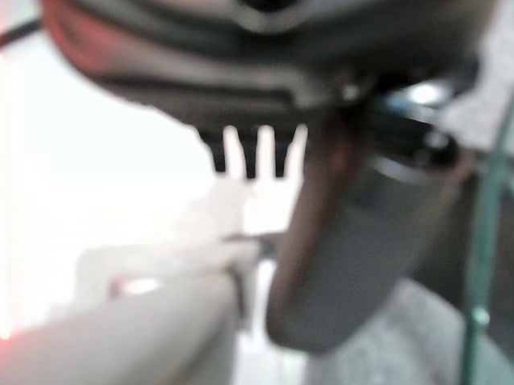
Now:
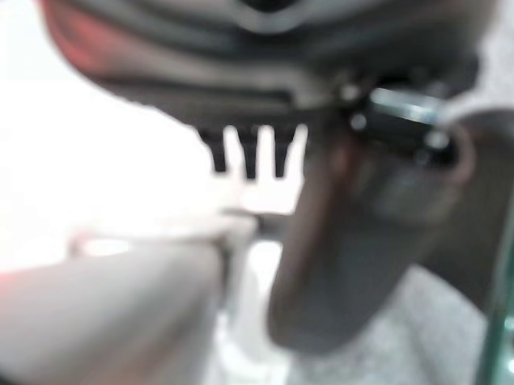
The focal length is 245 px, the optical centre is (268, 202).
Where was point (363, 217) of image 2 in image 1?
on the gripper
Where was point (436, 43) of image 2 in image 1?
on the gripper
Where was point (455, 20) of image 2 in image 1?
on the gripper
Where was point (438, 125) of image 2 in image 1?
on the gripper
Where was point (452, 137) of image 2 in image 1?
on the gripper
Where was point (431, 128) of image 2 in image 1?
on the gripper
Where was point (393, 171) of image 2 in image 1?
on the gripper
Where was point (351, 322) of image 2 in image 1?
on the gripper
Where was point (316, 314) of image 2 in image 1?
on the gripper
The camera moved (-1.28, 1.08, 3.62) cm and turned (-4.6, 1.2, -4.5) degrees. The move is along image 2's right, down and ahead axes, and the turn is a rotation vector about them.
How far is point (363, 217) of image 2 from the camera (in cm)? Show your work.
Match in image 1: it moves with the camera, so can't triangulate
Estimated depth ~ 5.0 cm
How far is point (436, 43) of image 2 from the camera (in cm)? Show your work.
Match in image 1: it moves with the camera, so can't triangulate
Estimated depth ~ 3.9 cm
